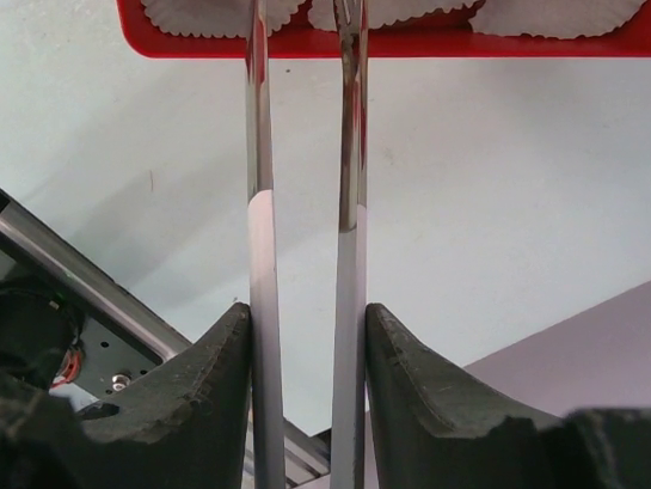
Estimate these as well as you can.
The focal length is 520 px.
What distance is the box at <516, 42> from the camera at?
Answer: 9.7 inches.
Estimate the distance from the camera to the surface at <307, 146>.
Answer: 12.3 inches.
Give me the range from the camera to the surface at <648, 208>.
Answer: 14.0 inches.
